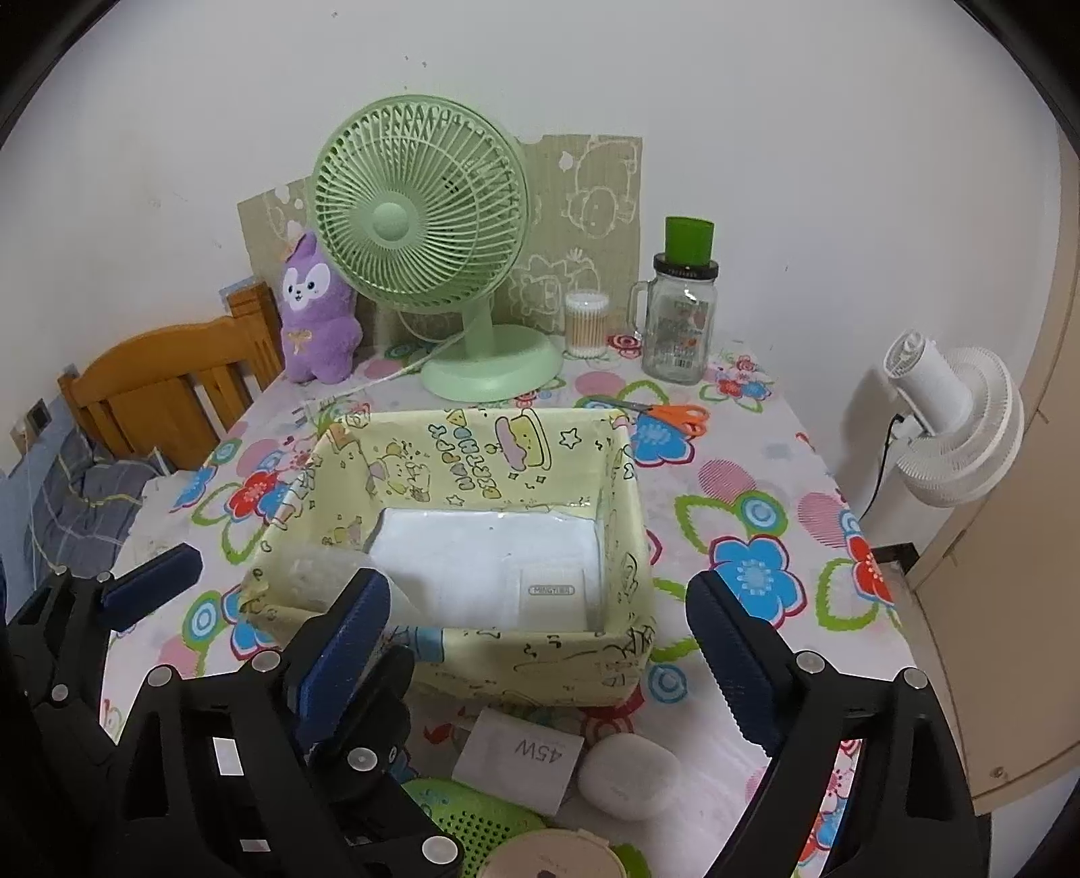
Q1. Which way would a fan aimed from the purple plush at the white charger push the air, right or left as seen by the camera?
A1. Right

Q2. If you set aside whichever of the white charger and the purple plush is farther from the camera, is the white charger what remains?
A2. Yes

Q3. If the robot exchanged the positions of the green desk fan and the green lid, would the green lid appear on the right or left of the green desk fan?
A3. Left

